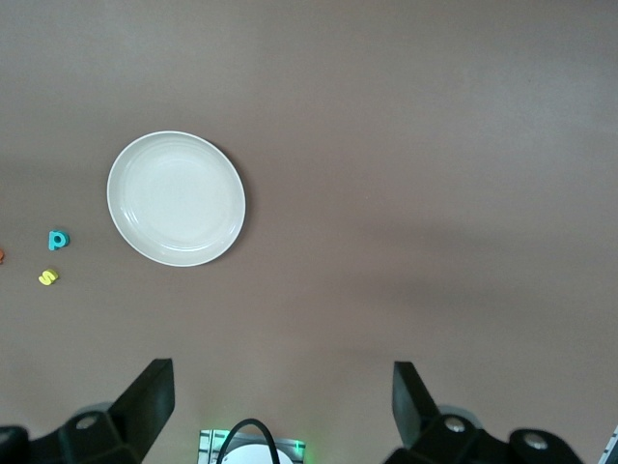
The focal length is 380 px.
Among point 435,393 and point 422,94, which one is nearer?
point 422,94

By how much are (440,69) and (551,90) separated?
0.163m

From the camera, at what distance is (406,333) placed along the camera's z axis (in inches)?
24.92

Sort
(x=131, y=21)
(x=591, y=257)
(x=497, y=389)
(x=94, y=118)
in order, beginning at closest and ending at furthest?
(x=131, y=21) → (x=94, y=118) → (x=591, y=257) → (x=497, y=389)

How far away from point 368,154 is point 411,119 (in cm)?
7.8

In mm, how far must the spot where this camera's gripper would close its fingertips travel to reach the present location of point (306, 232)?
421

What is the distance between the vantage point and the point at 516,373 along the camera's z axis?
2.166 feet

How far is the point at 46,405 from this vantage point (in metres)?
0.667

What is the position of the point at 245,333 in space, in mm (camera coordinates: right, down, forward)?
(-111, 169, 631)

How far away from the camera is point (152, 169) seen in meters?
0.545

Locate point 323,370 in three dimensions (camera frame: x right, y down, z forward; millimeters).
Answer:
(22, 240, 652)

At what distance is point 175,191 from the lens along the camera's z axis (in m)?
0.556

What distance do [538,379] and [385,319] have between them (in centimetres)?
31.0

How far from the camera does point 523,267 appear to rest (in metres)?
0.602

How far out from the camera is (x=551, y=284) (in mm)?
611

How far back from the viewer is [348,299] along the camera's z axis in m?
0.614

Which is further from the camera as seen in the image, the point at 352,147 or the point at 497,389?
the point at 497,389

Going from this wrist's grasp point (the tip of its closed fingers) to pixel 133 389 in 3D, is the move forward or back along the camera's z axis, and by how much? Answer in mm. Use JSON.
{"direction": "back", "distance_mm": 40}

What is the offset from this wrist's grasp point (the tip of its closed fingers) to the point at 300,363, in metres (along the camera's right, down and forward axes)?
(-0.008, 0.167, 0.484)

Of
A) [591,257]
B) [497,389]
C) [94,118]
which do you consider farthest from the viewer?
[497,389]

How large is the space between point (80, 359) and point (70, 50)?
49.1cm

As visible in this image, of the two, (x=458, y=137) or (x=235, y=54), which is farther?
(x=458, y=137)

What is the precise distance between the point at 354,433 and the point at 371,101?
58.4cm

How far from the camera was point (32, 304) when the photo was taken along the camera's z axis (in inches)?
24.03

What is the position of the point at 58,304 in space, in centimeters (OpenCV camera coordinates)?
(-41.8, 11.8, 61.1)

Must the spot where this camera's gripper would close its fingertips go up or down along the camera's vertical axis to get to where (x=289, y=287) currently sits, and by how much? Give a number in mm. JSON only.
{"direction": "down", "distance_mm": 28}

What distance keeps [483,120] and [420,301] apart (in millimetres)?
294
